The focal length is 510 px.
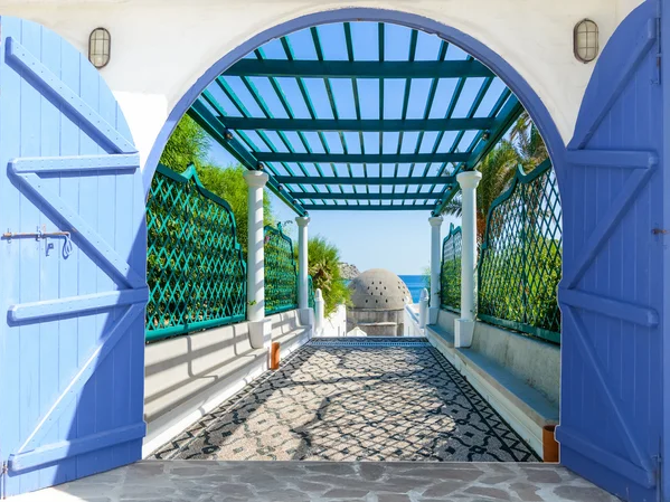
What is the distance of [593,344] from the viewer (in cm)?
313

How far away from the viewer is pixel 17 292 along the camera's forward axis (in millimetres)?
2824

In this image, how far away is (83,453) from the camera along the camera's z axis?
308 cm

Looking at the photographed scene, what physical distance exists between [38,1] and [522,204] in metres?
5.18

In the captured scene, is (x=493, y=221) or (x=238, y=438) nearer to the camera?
(x=238, y=438)

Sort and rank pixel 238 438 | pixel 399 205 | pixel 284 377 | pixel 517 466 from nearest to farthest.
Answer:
pixel 517 466
pixel 238 438
pixel 284 377
pixel 399 205

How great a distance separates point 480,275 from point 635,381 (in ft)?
19.2

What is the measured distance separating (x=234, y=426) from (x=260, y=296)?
12.0 feet

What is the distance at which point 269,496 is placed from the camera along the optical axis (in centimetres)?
284

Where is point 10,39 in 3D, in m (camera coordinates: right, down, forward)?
(-1.82, -1.18, 2.82)

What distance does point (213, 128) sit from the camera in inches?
265

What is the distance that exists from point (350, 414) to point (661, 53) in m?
4.09

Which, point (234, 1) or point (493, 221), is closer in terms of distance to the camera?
point (234, 1)

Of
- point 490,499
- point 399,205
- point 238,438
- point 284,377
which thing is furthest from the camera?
point 399,205

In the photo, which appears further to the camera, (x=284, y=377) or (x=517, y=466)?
(x=284, y=377)

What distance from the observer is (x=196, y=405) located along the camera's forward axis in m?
4.83

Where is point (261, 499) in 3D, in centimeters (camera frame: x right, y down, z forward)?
(-41, 138, 280)

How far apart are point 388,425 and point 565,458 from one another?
1.83m

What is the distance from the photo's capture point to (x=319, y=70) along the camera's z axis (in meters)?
5.41

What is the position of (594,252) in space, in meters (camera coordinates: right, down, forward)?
(1.59, 0.01, 3.09)

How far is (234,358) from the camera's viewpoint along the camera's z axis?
704 cm

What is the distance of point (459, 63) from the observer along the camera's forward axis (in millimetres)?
5290

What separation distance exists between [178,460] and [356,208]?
10747mm
